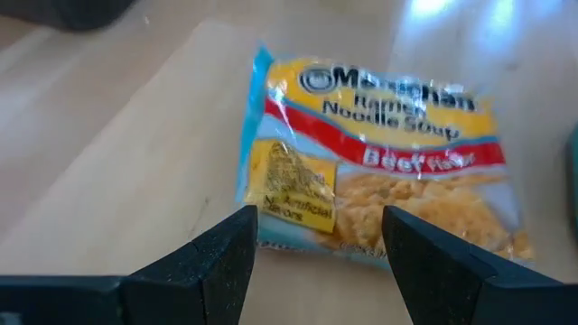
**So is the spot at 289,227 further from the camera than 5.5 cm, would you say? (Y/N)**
Y

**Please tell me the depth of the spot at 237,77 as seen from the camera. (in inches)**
approx. 7.6 in

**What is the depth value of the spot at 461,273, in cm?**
approx. 6.4 cm

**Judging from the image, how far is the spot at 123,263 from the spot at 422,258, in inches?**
approx. 4.9 in

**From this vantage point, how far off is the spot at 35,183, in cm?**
approx. 14.5 cm

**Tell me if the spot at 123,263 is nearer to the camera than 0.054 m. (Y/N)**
N

